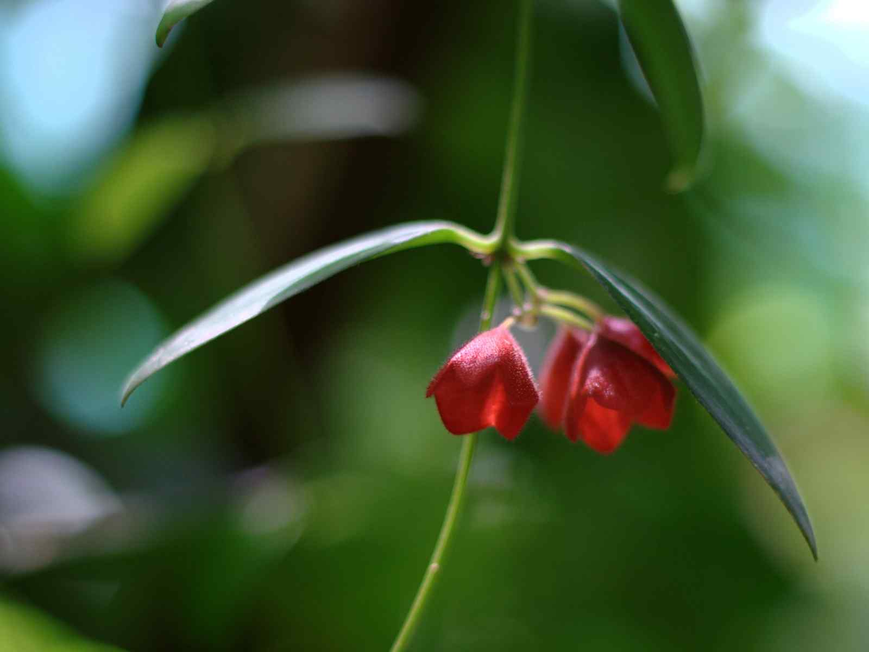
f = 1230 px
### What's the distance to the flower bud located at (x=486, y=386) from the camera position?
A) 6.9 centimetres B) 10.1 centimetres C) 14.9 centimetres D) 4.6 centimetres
C

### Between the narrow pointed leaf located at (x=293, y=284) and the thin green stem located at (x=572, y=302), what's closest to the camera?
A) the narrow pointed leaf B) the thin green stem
A

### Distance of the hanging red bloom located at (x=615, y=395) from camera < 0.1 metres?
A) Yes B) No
B

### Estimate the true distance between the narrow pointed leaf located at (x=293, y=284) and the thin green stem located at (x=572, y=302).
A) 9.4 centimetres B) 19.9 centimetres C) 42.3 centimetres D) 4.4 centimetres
D

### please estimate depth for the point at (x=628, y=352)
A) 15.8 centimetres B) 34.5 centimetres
A

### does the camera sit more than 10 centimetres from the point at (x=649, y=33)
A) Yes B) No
A

